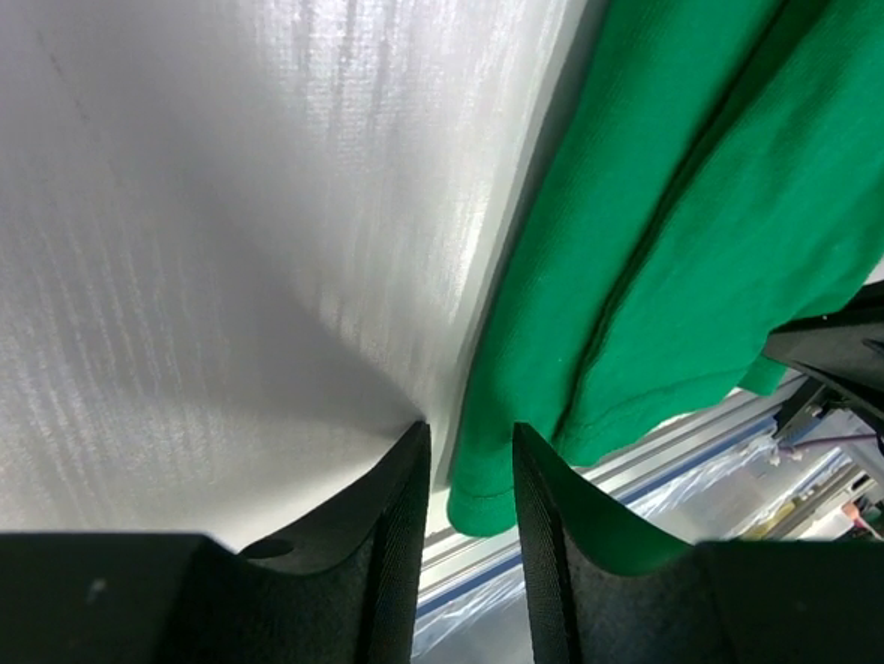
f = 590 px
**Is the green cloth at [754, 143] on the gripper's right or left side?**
right

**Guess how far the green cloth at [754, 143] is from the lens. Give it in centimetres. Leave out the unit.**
11.4

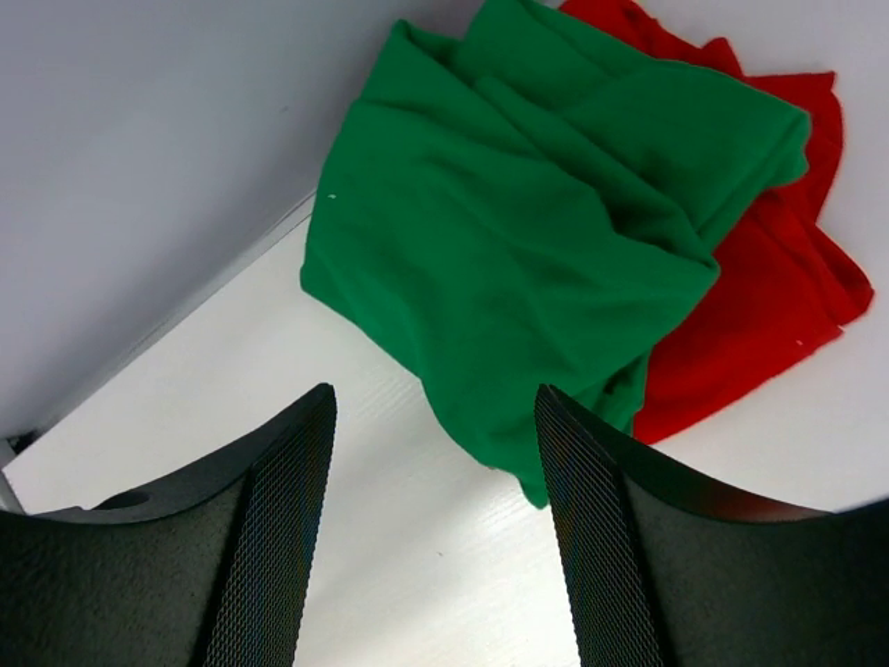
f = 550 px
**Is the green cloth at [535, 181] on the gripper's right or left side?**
right

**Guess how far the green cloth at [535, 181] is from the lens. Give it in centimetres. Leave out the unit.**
24.6

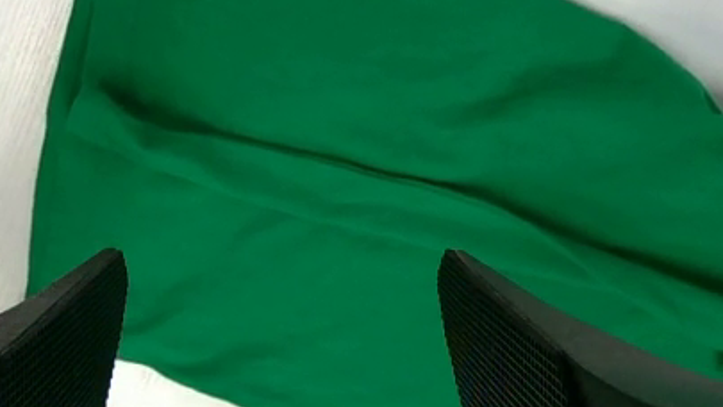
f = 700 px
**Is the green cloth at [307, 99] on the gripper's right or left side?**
right

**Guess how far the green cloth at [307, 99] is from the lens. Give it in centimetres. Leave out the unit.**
33.7

